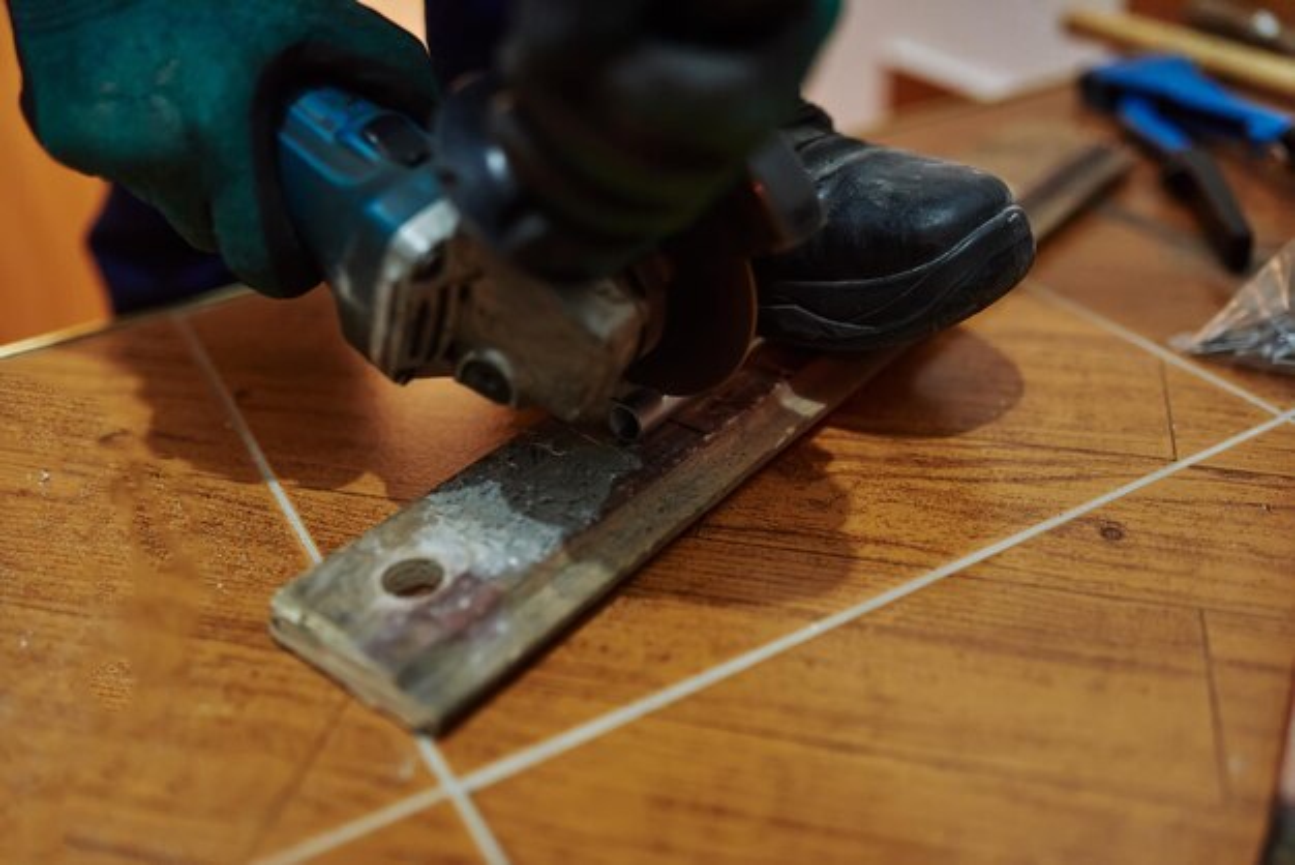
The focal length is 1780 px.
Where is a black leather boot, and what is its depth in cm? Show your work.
Location: (890, 247)
Opposite edges: (756, 276), (1025, 216)
Span in pixels = sqrt((1025 - 756)^2 + (276 - 216)^2) = 276 px
Physical span: about 15.9 cm
Depth = focal length * physical span / span in pixels = 1780 * 15.9 / 276 = 102.5 cm
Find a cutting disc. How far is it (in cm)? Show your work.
Location: (702, 325)
Opposite edges: (671, 394), (733, 257)
Span in pixels = sqrt((733 - 671)^2 + (394 - 257)^2) = 150 px
Physical span: about 8.0 cm
Depth = focal length * physical span / span in pixels = 1780 * 8.0 / 150 = 94.9 cm
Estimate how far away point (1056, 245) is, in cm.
131.7
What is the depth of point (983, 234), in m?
1.01
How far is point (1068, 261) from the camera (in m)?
1.29
